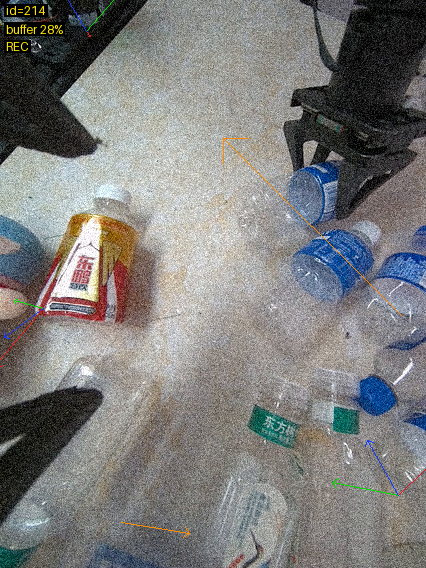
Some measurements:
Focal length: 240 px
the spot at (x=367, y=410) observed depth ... 227 millimeters
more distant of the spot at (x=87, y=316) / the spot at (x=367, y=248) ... the spot at (x=367, y=248)
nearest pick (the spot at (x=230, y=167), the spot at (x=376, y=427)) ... the spot at (x=376, y=427)
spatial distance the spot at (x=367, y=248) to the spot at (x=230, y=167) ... 184 millimeters
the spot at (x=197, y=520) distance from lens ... 219 millimeters
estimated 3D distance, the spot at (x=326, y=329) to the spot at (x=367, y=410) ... 81 millimeters
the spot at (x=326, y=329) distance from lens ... 269 millimeters
